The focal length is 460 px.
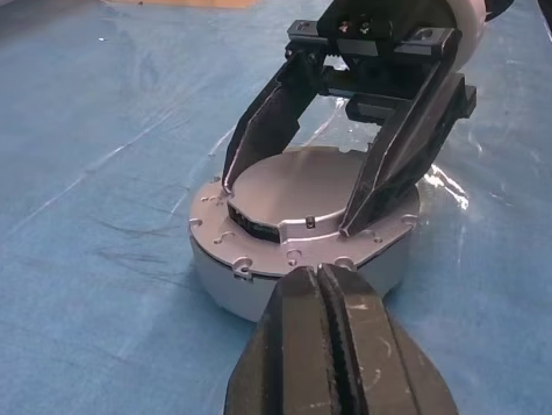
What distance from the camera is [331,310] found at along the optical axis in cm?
7.6

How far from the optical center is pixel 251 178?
0.622 feet

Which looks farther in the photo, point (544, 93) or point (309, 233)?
point (544, 93)

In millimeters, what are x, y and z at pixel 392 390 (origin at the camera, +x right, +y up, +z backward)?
(16, -25, -62)

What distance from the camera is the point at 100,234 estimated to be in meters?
0.234

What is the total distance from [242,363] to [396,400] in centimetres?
2.4

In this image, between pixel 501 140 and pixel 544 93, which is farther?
pixel 544 93

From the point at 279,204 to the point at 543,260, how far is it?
0.131 m

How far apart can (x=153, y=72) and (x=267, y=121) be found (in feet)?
0.853

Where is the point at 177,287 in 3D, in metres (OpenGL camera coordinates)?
(-0.044, -0.036, -0.203)

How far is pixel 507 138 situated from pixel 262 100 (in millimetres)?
192

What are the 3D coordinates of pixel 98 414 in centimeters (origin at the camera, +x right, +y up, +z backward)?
(-6.2, -7.2, -15.3)

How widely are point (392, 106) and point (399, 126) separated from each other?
35 mm

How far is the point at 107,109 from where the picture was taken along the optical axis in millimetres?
358

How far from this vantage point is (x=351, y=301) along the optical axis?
75 mm

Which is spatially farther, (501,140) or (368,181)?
(501,140)

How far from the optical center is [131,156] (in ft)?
0.978

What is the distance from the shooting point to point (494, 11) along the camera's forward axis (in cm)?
20.6

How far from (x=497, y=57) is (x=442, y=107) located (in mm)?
317

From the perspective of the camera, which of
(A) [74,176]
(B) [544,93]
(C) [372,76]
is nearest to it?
(C) [372,76]

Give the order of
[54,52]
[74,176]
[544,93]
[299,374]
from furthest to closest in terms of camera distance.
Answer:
[54,52] → [544,93] → [74,176] → [299,374]

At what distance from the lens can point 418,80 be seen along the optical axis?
0.599 ft

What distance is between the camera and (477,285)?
20.0cm
